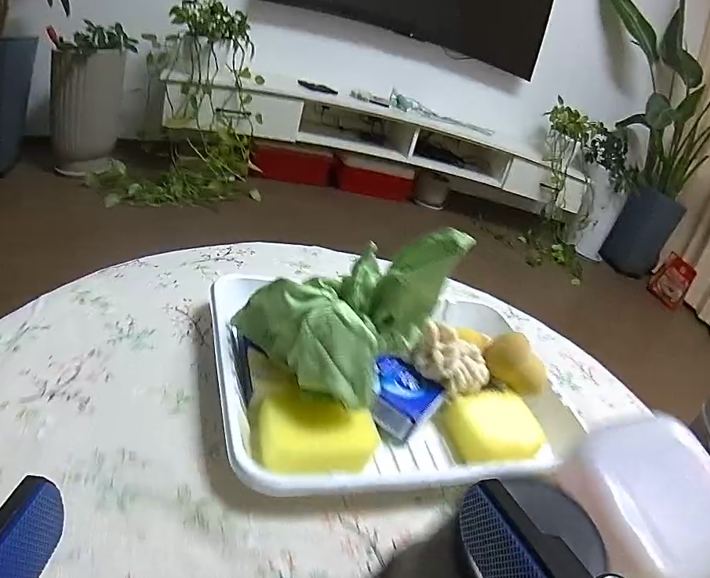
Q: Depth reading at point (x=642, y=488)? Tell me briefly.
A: Somewhere near 0.17 metres.
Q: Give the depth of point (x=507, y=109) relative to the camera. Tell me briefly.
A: The depth is 2.26 metres.
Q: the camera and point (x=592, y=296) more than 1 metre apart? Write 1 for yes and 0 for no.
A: 1
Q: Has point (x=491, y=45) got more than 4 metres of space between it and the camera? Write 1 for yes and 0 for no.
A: 0
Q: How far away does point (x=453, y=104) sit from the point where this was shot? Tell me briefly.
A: Close to 2.18 metres.
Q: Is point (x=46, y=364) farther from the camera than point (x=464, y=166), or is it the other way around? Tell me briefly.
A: Point (x=464, y=166) is more distant.
